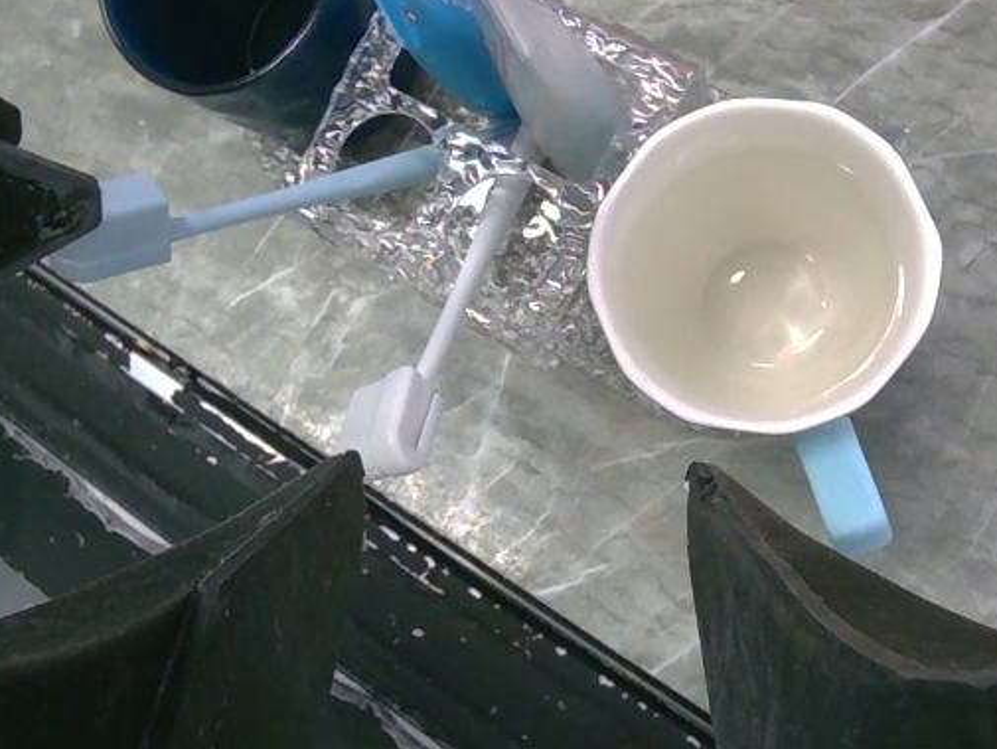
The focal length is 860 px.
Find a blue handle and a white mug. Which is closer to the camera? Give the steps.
Blue handle: at (830, 449), depth ≈ 21.1 cm
White mug: at (766, 251), depth ≈ 26.4 cm
Comparison: 21.1 < 26.4
Closer: blue handle
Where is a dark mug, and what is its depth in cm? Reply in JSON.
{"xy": [237, 6], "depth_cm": 34.9}
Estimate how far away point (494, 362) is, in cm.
34.4
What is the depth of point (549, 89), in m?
0.196
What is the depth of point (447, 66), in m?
0.236
